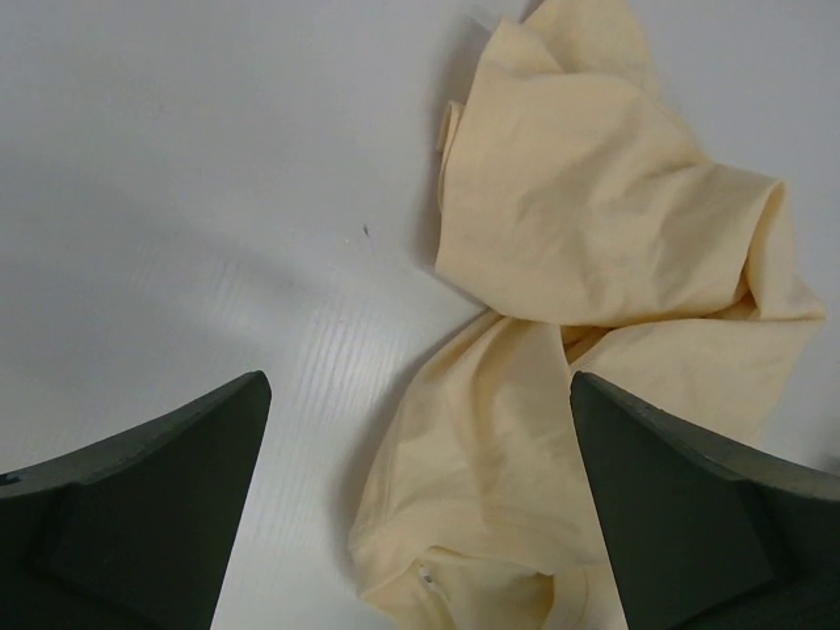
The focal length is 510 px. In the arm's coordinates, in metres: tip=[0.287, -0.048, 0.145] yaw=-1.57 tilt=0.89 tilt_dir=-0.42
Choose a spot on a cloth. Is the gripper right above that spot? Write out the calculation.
Cloth: pixel (628, 259)
Where the gripper would land: (292, 332)
Offset right in the picture ≈ 0.183 m
Offset up in the picture ≈ 0.039 m
Picture right, in the arm's axes = (cos(yaw), sin(yaw)) = (cos(-1.57), sin(-1.57)) = (0.001, -1.000)
Picture up, in the arm's axes = (-sin(yaw), cos(yaw)) = (1.000, 0.001)
Move = offset right × picture right + offset up × picture up = 0.183 × (0.001, -1.000) + 0.039 × (1.000, 0.001) = (0.039, -0.183) m
Target = tip + move = (0.287, -0.048) + (0.039, -0.183) = (0.326, -0.231) m
Length of the move = √(0.039² + (-0.183)²) = 0.187 m
Lined up (within 0.02 m)? 0.187 ≥ 0.02, so no
